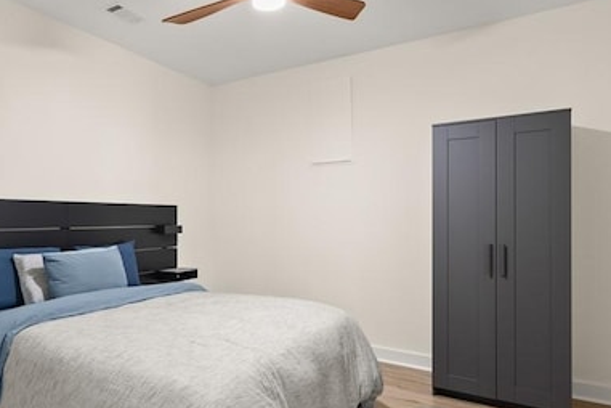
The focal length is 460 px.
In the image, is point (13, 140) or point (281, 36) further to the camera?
point (281, 36)

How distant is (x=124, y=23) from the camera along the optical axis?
345 cm

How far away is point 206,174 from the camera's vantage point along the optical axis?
500 cm

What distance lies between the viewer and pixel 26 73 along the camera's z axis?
10.2 ft

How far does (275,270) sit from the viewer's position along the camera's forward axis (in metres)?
4.68

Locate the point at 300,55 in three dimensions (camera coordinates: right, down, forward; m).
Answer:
(-0.07, -1.37, 4.32)

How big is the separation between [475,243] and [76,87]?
3227mm

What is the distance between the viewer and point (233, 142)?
16.3 feet

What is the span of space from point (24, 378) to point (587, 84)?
3.95 m

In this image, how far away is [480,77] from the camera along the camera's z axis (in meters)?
3.85

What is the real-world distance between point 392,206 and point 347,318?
1551 millimetres

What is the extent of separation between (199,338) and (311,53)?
3018mm

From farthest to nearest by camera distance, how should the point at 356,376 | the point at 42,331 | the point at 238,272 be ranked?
1. the point at 238,272
2. the point at 356,376
3. the point at 42,331

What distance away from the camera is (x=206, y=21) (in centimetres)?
352

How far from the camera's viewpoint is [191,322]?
2355 mm

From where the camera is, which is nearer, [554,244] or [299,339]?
[299,339]

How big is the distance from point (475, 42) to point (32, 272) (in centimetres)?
369

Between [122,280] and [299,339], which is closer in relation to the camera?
[299,339]

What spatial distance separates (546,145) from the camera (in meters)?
3.14

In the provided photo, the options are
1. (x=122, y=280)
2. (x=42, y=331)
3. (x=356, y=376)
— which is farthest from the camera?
(x=122, y=280)

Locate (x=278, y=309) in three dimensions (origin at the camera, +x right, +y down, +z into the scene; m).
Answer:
(-0.18, 0.63, 2.72)

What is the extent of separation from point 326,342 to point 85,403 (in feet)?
3.98

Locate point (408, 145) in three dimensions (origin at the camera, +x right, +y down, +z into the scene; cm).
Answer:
(85, -49, 409)
